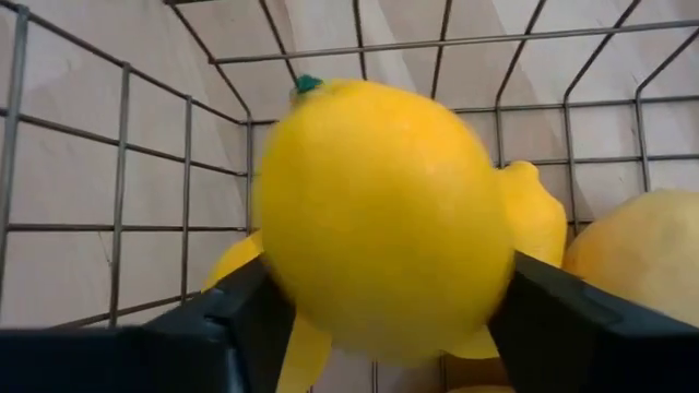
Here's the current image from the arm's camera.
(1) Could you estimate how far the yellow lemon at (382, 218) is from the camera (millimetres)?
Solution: 70 mm
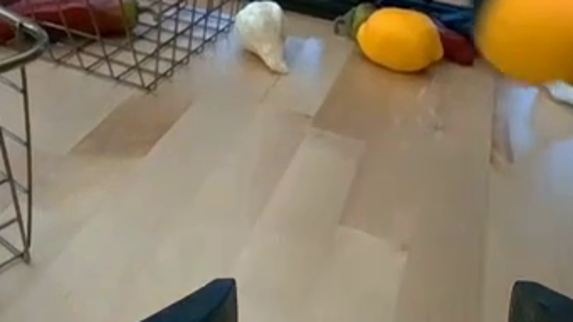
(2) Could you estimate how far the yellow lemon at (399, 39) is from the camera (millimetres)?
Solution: 504 mm
